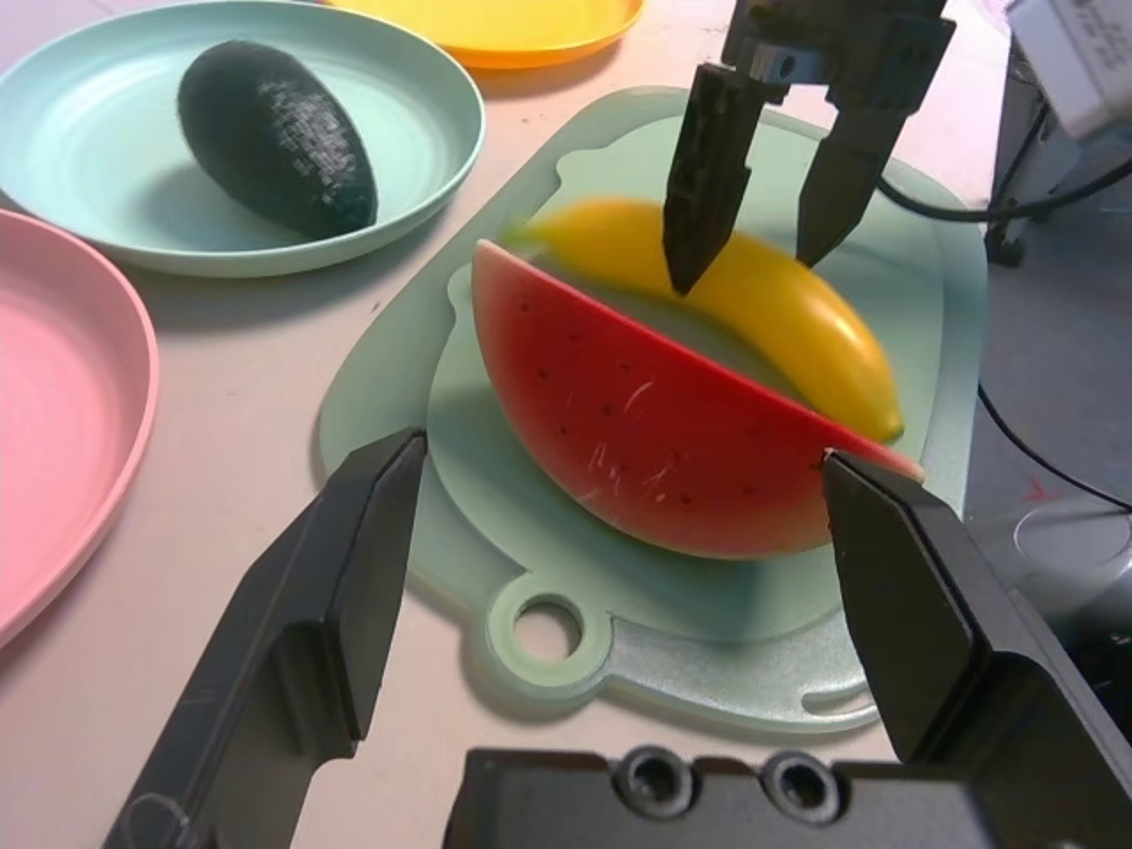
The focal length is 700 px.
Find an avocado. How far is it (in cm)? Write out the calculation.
Position in the image: (266, 128)
Opposite edges: (196, 60), (363, 227)
Apparent span = sqrt((363 - 196)^2 + (227 - 60)^2) = 236 px
True span: about 8.0 cm
Distance from the camera = focal length * true span / apparent span = 700 * 8.0 / 236 = 23.7 cm
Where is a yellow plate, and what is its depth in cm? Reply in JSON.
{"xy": [517, 30], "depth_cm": 39.4}
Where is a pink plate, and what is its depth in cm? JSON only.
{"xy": [76, 331], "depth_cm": 21.1}
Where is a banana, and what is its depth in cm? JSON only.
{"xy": [764, 296], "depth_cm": 26.2}
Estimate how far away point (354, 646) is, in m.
0.087
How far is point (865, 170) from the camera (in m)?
0.279
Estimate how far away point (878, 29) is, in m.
0.228
